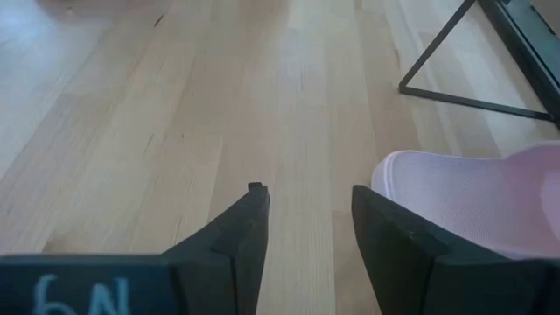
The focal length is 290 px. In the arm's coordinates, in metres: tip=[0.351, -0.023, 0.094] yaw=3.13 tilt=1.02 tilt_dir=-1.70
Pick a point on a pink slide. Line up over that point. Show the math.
Pink slide: pixel (488, 198)
Going straight down, the gripper lands at: (266, 275)
Offset right in the image ~ 0.189 m
Offset up in the image ~ 0.068 m
Image right, in the arm's axes = (cos(yaw), sin(yaw)) = (cos(3.13), sin(3.13)) = (-1.000, 0.012)
Image up, in the arm's axes = (-sin(yaw), cos(yaw)) = (-0.012, -1.000)
Move = offset right * image right + offset up * image up = 0.189 * (-1.000, 0.012) + 0.068 * (-0.012, -1.000) = (-0.190, -0.066) m
New position = tip + move = (0.351, -0.023) + (-0.190, -0.066) = (0.161, -0.089) m
Length of the move = sqrt((-0.190)**2 + (-0.066)**2) = 0.201 m
Lined up already (within 0.02 m)? 0.201 >= 0.02, so no
